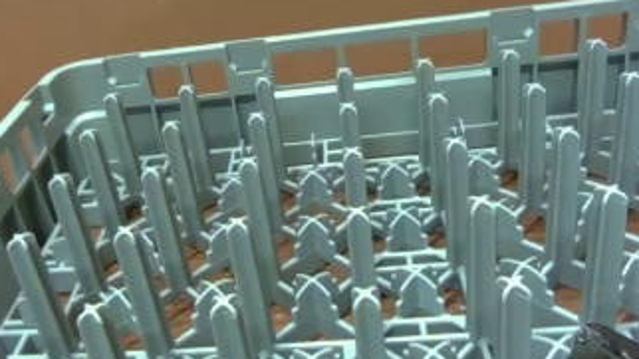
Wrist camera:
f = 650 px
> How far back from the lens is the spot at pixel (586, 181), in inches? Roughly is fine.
approx. 17in
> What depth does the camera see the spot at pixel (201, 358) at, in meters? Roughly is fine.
approx. 0.33m
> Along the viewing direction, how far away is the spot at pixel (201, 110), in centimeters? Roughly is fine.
approx. 47cm
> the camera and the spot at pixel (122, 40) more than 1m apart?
no
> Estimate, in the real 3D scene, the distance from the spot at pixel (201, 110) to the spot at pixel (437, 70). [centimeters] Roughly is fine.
approx. 18cm
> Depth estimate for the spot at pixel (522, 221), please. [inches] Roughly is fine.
approx. 16in
